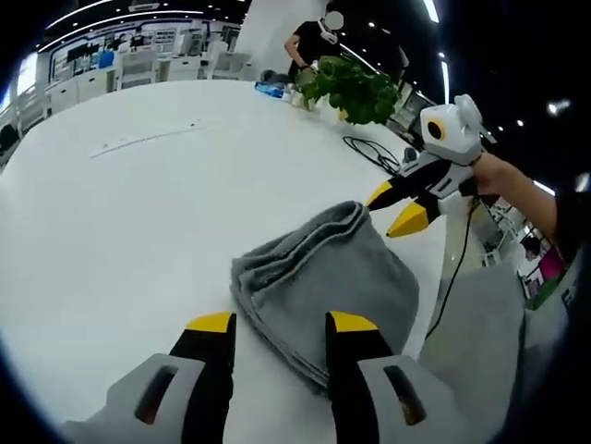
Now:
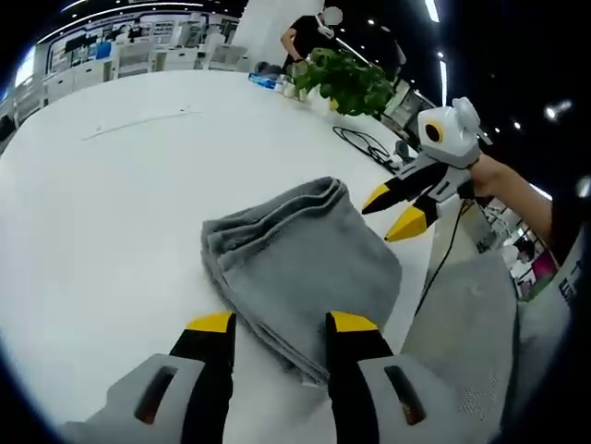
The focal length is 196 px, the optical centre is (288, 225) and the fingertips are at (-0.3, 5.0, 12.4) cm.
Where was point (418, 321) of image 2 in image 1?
[432, 340]
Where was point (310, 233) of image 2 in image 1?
[335, 260]
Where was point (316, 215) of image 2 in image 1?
[340, 241]
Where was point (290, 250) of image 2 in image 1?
[316, 278]
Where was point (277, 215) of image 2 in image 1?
[304, 246]
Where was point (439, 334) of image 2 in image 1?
[451, 350]
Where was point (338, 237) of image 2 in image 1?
[361, 261]
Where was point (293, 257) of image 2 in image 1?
[319, 284]
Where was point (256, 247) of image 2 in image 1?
[286, 281]
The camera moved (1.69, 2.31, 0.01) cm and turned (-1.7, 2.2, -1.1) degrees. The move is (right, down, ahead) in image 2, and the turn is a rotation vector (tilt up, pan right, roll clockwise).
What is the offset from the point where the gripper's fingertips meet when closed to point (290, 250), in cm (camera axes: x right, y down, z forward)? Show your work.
Same point in image 1: (316, 278)
Lens distortion: too large to triangulate
Depth by eye ≈ 17.3 cm
Right of the camera = (x - centre x) · depth / focal length = (290 - 288) · 17.3 / 196 = 0.2 cm
Down from the camera = (y - centre y) · depth / focal length = (250 - 225) · 17.3 / 196 = 2.2 cm
Offset = (right, down, depth) - fingertips = (0.2, 2.2, 17.3) - (-0.3, 5.0, 12.4) = (0.5, -2.8, 4.9) cm
Is that point where the fingertips would close? no
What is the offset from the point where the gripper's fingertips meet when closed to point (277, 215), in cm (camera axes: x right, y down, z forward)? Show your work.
Same point in image 1: (304, 246)
Lens distortion: small
Without the rotation = (304, 246) rotated by (1.7, -2.2, 1.1) degrees = (296, 240)
Parallax in y = 240 - 215 = 25 px
Pixels from centre = 240 - 225 = 15 px
Depth = (focal length · move down - pixels from centre · move ahead) / parallax = (196 · 2.31 - 15 · 0.01) / 25 = (452.76 - 0.15) / 25 = 452.61 / 25 = 18.1 cm
Right of the camera = (x - centre x) · depth / focal length = (277 - 288) · 18.1 / 196 = -1.0 cm
Down from the camera = (y - centre y) · depth / focal length = (215 - 225) · 18.1 / 196 = -0.9 cm
Offset = (right, down, depth) - fingertips = (-1.0, -0.9, 18.1) - (-0.3, 5.0, 12.4) = (-0.7, -5.9, 5.7) cm
Is that point where the fingertips would close? no
